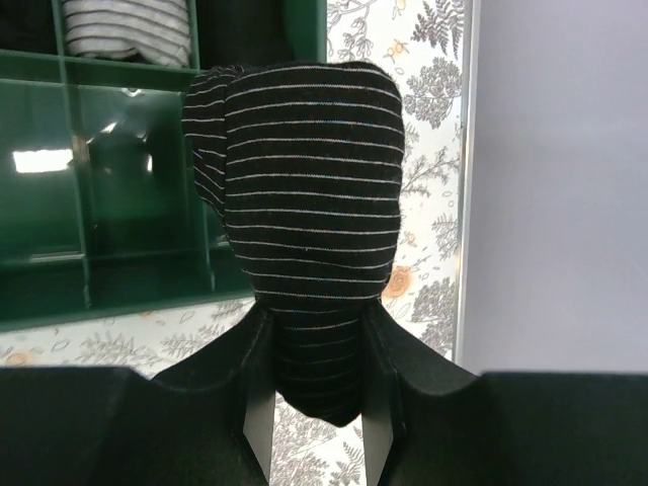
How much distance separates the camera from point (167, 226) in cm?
26.9 cm
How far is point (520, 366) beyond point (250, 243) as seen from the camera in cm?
28.5 cm
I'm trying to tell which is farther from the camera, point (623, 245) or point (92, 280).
Point (623, 245)
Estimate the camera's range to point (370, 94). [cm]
11.1 cm
